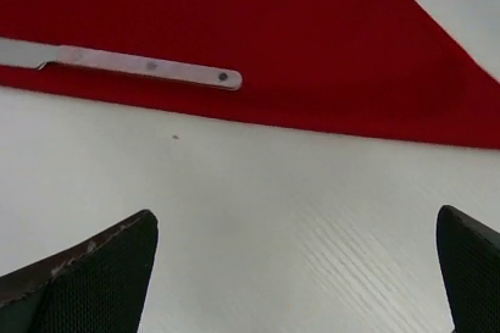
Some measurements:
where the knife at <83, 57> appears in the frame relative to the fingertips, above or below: above
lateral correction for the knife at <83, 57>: left
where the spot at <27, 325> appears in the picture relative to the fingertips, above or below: below
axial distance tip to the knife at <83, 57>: 16.6 centimeters
